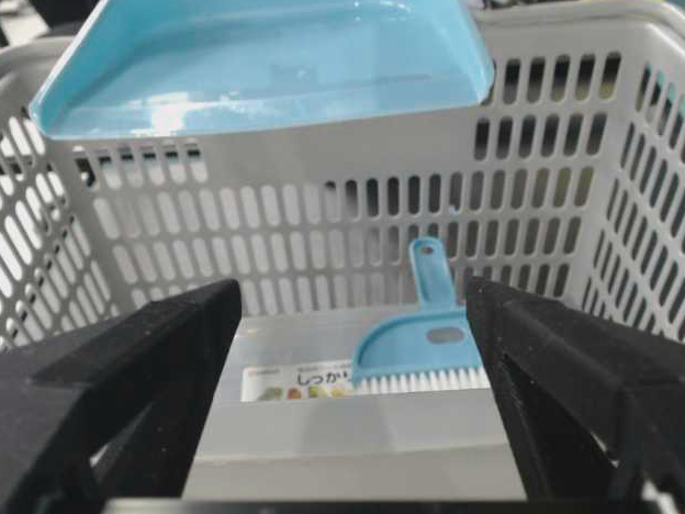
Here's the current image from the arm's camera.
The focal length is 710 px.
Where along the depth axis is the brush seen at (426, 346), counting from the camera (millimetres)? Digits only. 425
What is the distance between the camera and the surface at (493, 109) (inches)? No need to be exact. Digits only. 18
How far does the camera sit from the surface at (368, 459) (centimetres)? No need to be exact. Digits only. 21
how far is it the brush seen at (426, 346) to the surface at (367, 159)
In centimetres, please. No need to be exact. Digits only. 13
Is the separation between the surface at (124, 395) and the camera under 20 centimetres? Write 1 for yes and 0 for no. 1
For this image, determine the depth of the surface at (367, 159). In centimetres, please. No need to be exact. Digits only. 48
